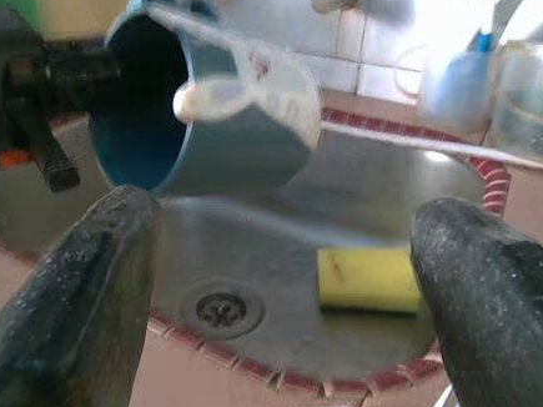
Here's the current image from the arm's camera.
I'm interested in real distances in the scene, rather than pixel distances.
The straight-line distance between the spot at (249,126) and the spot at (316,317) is 34.5 cm.
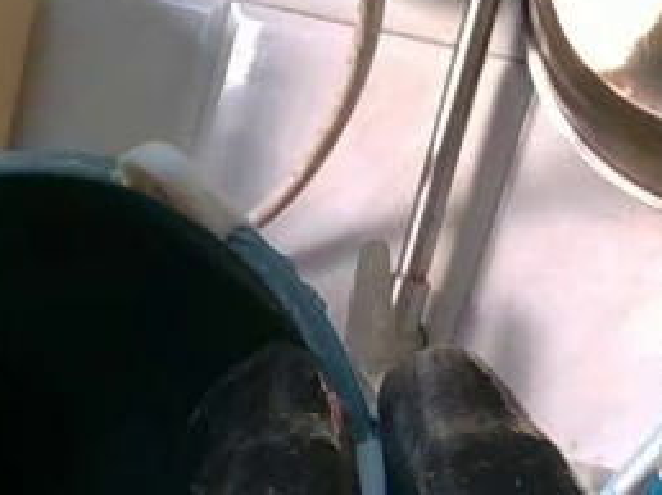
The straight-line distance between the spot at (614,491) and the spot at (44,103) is 42.7 cm.
